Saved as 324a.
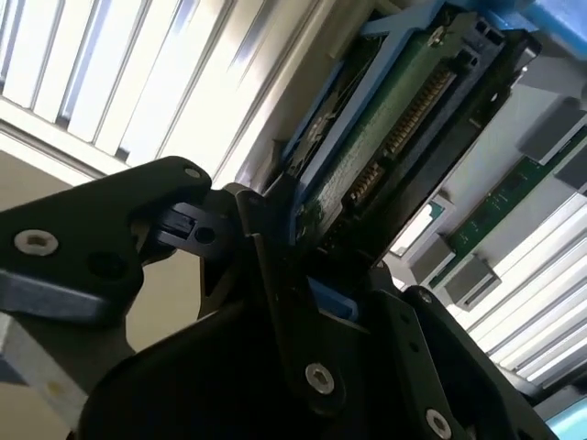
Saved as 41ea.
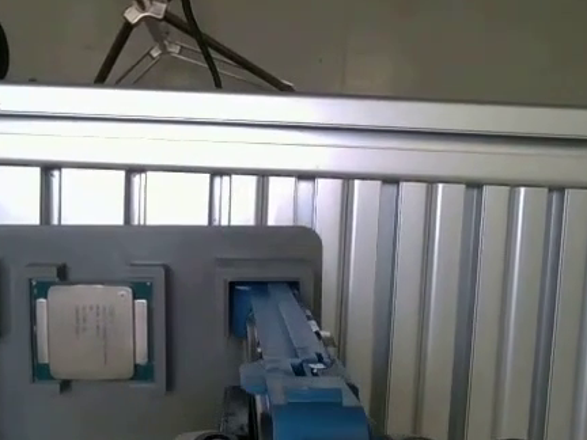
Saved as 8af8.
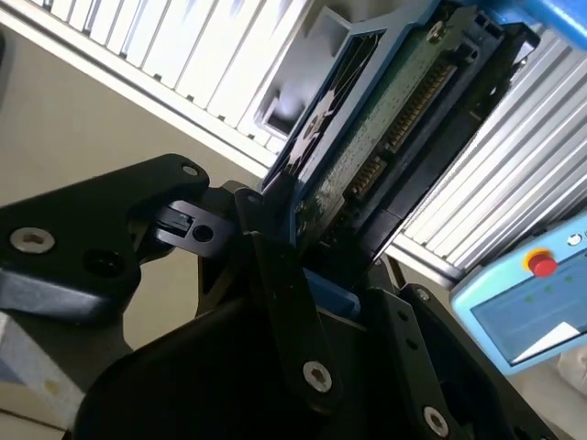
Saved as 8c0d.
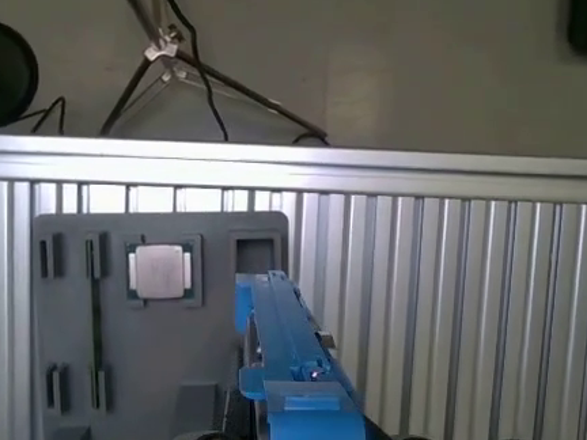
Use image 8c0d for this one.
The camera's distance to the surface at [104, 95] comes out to 1.233 m.
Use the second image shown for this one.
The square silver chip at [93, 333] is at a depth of 0.223 m.
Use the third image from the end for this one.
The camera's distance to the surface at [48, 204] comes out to 0.243 m.
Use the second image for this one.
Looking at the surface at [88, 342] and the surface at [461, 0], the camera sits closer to the surface at [88, 342].
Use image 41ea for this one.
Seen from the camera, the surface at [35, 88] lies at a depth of 0.241 m.
